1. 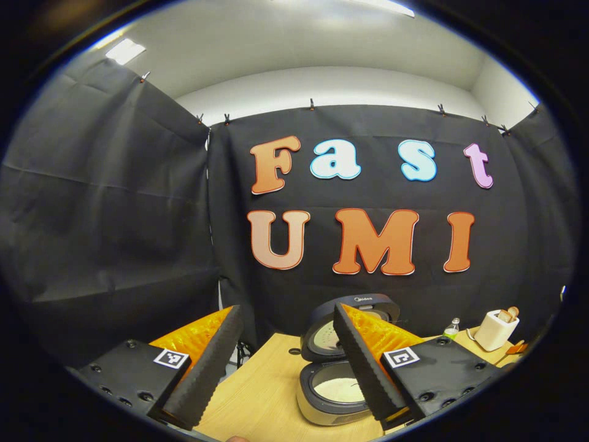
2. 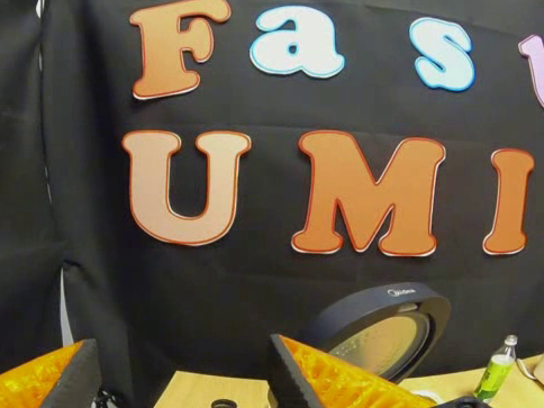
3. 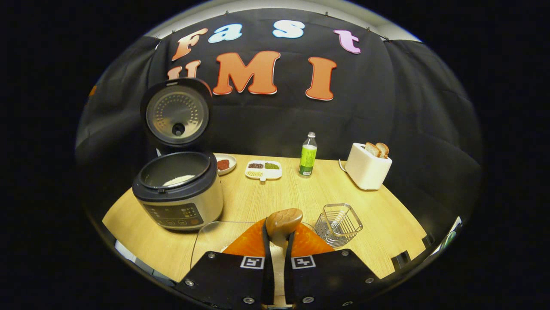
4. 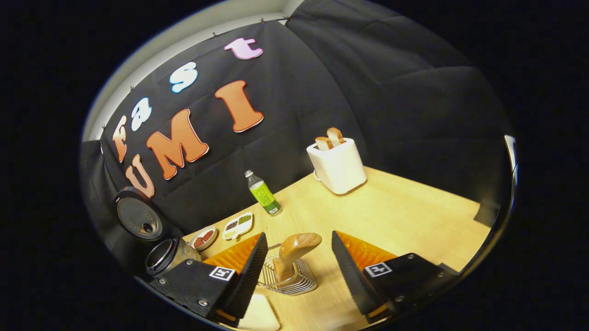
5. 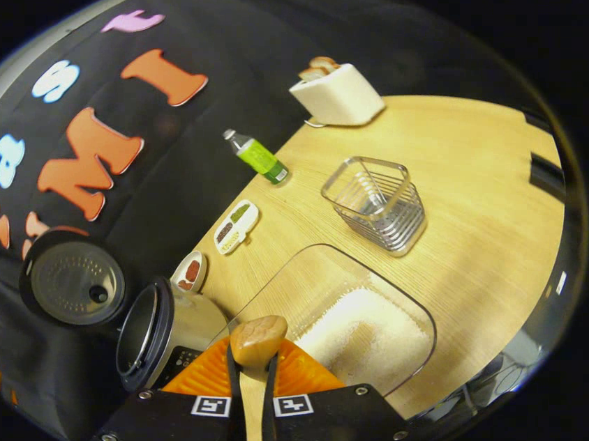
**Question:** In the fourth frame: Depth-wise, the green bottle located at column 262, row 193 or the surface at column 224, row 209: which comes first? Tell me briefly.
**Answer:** The closer one is the green bottle located at column 262, row 193.

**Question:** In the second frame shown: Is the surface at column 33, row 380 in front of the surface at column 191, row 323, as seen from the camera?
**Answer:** Yes

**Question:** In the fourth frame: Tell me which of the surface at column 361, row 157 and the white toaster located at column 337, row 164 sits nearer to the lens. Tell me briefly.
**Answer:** The white toaster located at column 337, row 164, by the look of it.

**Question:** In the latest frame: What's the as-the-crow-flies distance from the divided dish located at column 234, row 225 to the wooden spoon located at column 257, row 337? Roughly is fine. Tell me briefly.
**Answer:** Estimated: 52 centimetres.

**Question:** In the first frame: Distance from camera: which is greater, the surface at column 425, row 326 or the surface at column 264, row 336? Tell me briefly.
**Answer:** The surface at column 264, row 336 is more distant.

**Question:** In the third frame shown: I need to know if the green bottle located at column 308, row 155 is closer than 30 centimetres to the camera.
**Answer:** No

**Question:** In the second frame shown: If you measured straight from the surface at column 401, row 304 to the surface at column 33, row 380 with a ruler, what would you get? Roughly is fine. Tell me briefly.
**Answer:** roughly 35 centimetres

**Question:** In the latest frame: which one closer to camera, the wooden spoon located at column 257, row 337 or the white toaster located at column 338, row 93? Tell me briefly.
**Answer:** The wooden spoon sits closer.

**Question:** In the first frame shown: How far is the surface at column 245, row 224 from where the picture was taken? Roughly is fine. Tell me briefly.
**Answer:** Close to 102 centimetres.

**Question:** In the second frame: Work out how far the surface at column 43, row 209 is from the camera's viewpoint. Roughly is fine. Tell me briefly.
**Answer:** It's about 83 centimetres away.

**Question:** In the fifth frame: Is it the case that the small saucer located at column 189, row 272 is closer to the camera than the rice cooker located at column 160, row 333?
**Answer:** No

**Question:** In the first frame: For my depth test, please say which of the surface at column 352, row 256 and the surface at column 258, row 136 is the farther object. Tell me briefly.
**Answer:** The surface at column 258, row 136.

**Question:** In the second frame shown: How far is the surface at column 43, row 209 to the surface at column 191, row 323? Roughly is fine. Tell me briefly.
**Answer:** It comes to 54 centimetres.

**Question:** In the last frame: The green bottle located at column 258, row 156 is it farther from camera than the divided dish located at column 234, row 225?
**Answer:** No

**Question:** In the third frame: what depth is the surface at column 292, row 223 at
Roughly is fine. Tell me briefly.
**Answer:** Approximately 10 centimetres.

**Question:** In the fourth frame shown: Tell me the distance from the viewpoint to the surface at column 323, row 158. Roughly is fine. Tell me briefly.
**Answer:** It's about 40 centimetres away.

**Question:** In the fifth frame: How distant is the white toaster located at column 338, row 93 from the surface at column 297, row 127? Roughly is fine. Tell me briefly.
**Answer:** 40 centimetres

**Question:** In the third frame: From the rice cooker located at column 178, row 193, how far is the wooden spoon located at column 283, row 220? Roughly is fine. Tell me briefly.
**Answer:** Looks like 22 centimetres.

